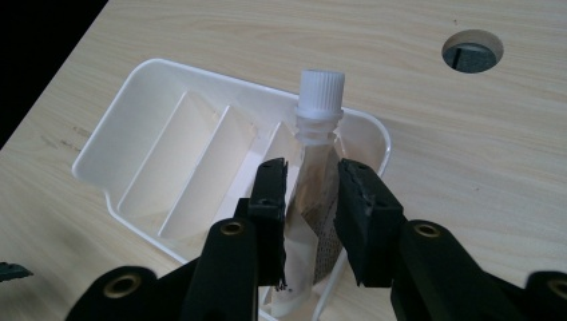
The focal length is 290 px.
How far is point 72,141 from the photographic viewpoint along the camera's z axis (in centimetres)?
39.8

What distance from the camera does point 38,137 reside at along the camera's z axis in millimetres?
424

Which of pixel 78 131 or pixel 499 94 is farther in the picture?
pixel 78 131

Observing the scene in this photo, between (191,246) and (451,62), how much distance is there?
0.300 metres

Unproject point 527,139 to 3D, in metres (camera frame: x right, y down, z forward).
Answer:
(0.194, -0.016, 0.229)

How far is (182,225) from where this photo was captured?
0.249m

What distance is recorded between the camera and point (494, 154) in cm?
23.2

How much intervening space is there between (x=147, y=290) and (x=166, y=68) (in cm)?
24.4

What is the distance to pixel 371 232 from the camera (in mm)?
73

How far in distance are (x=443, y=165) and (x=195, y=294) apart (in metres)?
0.243

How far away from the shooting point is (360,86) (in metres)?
0.290

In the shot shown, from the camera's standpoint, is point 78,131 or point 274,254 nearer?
point 274,254

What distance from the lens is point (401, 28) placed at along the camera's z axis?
29.8cm

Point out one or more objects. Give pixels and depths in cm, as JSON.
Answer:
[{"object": "white screw cap", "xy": [321, 86], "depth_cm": 8.8}]

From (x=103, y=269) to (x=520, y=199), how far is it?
393 millimetres

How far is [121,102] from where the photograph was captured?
25.8cm

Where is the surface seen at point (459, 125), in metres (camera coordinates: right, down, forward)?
(0.151, -0.030, 0.248)

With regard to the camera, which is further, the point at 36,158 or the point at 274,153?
the point at 36,158
